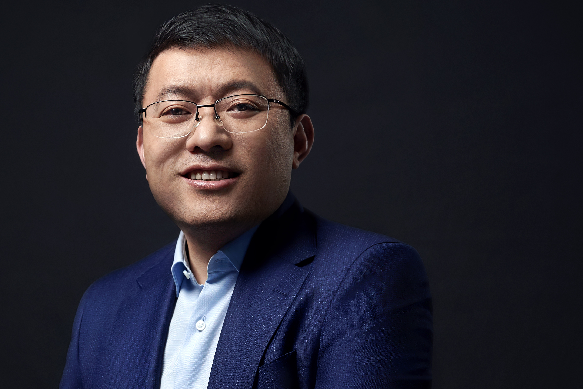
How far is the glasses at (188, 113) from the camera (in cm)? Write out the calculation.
Opposite edges: (142, 119), (289, 107)
Actual size ≈ 15.3 cm
Size in pixels = √((289 − 142)² + (119 − 107)²) = 147 px
Focal length ≈ 1780 px
Distance from the camera = focal length × actual size ÷ size in pixels = 1780 × 15.3 ÷ 147 = 185.3 cm
